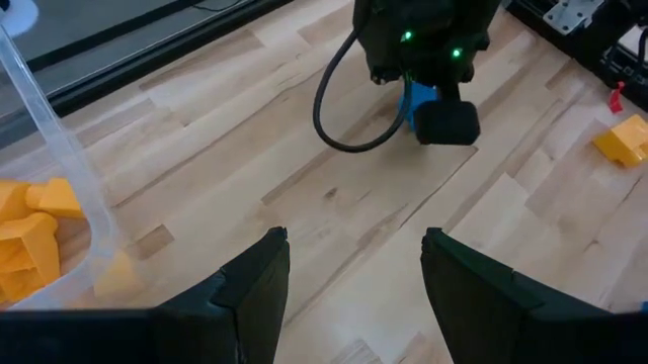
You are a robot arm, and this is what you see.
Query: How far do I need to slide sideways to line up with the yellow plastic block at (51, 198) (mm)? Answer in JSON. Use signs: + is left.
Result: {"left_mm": 276}
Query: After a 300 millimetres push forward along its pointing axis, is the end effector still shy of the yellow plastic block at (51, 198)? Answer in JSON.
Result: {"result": false}
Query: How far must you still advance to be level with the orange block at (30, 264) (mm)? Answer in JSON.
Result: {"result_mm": 146}
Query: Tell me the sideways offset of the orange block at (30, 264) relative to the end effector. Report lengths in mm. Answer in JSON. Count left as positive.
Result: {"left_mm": 270}
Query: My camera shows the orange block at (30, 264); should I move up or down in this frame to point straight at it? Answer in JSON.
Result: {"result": "down"}
